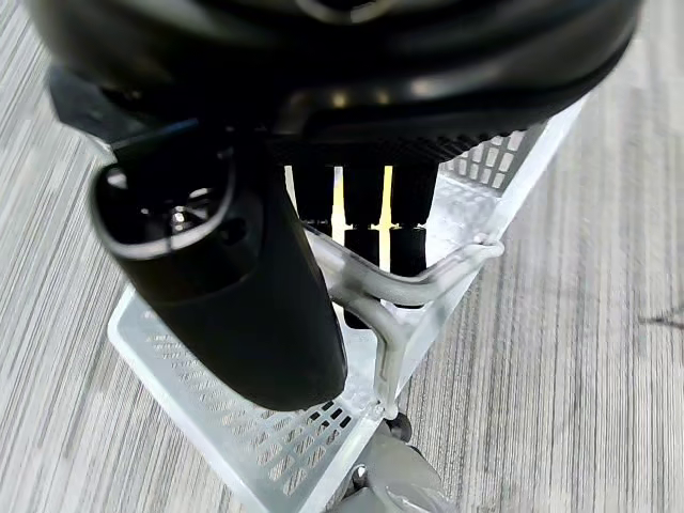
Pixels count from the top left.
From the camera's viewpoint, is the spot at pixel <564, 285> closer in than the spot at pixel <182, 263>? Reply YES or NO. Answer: NO
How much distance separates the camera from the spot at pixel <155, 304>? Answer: around 6.6cm
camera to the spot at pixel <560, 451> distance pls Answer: around 52.9cm
